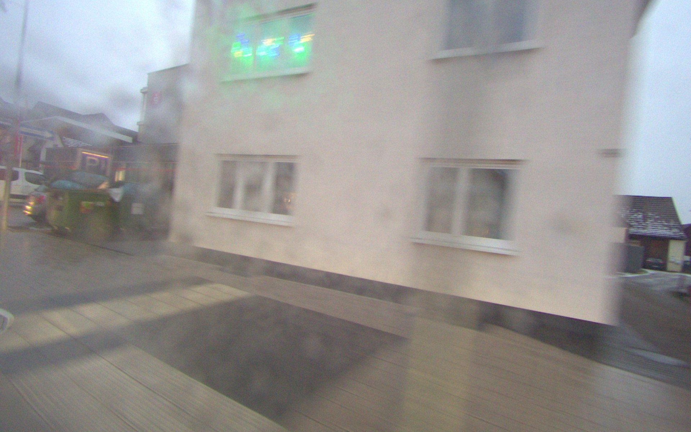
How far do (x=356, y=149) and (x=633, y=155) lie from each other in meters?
3.80

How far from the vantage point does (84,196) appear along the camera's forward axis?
984 centimetres

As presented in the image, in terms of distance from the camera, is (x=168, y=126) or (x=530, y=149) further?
(x=168, y=126)

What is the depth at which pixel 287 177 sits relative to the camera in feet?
23.1

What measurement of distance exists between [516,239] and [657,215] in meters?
49.3

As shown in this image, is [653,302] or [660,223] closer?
[653,302]

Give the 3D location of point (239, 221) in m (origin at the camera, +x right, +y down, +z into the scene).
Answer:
(-2.19, -0.09, 7.19)

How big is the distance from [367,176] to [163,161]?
18591mm

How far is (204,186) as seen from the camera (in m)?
7.69

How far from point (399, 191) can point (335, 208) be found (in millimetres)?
1167

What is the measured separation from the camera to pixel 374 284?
19.0 ft

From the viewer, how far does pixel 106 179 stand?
10.2 m

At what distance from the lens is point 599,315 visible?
4.45 metres

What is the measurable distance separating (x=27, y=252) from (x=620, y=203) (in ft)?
33.3

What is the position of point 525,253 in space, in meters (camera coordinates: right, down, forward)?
(2.45, 0.37, 4.85)

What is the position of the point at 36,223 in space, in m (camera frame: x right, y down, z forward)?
(-10.27, -0.08, 11.75)

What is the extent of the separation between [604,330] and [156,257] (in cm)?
809

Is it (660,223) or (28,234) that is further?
(660,223)

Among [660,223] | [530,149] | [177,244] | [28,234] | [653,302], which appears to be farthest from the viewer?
[660,223]

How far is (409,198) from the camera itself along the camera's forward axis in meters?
5.63

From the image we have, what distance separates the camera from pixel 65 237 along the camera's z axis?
367 inches

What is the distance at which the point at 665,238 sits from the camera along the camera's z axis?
39105 mm

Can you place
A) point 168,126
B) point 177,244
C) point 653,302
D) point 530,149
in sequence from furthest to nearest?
point 168,126
point 653,302
point 177,244
point 530,149
